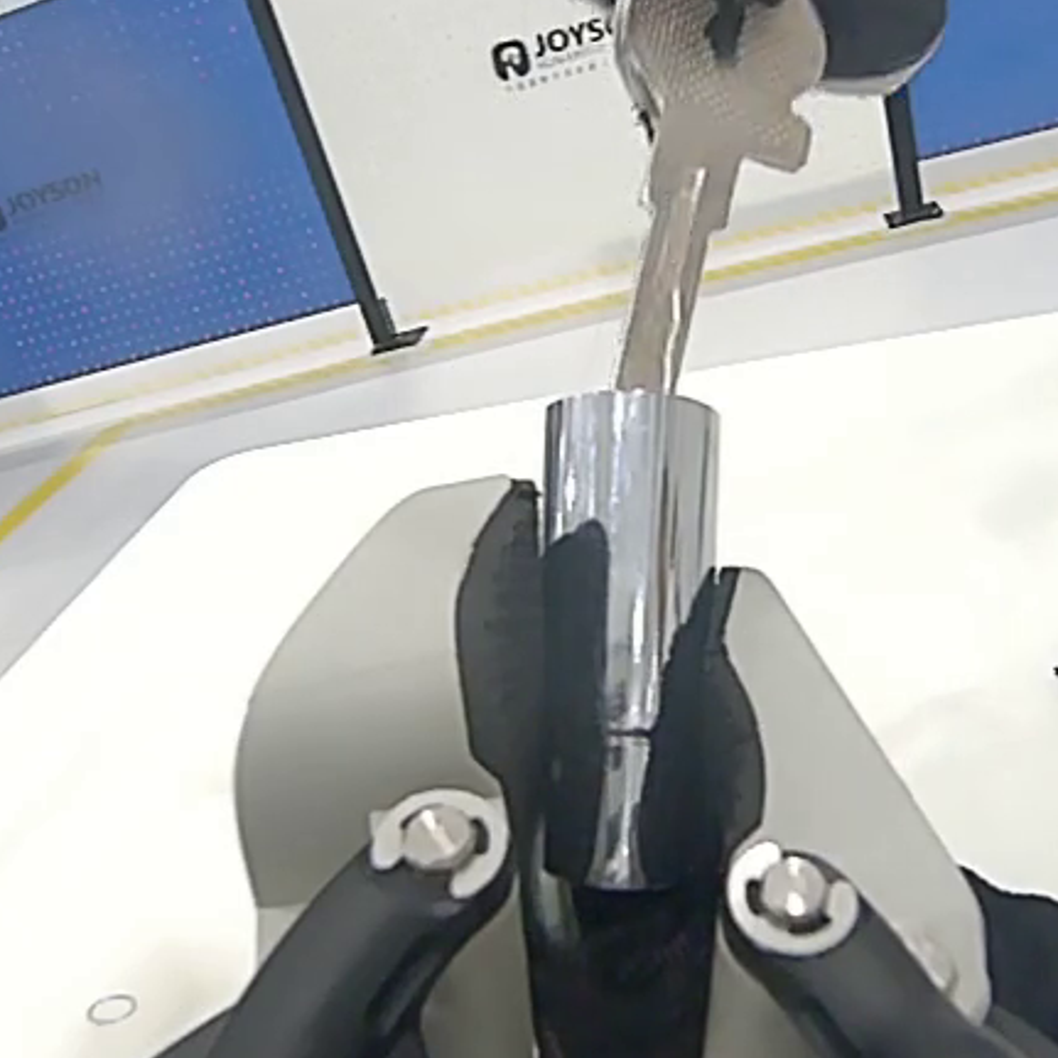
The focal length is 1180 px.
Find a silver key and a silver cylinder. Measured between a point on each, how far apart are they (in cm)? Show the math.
Silver key: at (718, 38), depth ≈ 12.9 cm
Silver cylinder: at (619, 506), depth ≈ 12.3 cm
Gap in the image plane ≈ 5.4 cm
Depth gap = 12.9 - 12.3 = 0.6 cm
Distance = √(gap in the image plane² + depth gap²) = √(5.4² + 0.6²) = 5.4 cm
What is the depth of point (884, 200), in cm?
298.3
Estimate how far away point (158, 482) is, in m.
2.715
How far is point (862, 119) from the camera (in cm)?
286.8
